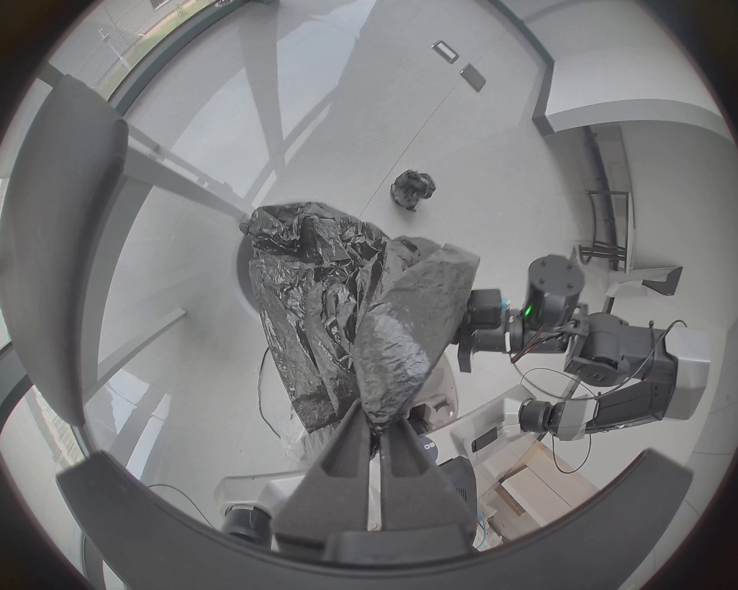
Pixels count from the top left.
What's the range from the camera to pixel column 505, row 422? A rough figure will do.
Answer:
15 inches
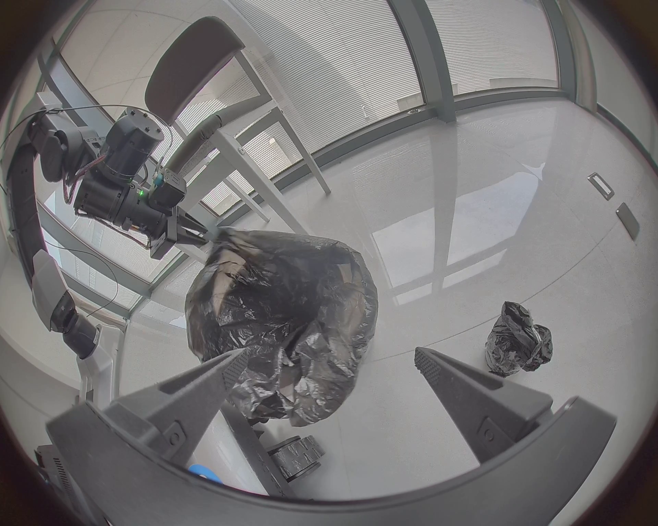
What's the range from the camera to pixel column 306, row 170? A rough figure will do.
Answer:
33 inches
